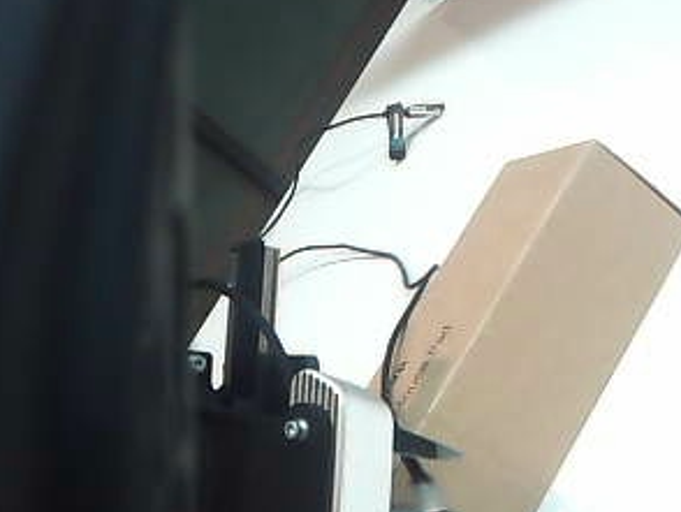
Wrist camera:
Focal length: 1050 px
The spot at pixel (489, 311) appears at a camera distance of 45.6 centimeters.
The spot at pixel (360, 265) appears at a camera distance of 80.3 centimeters.
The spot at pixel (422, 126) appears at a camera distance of 89.4 centimeters.
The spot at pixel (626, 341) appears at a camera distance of 48.6 centimeters.
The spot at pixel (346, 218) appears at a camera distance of 89.5 centimeters.
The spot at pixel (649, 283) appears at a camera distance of 49.4 centimeters.
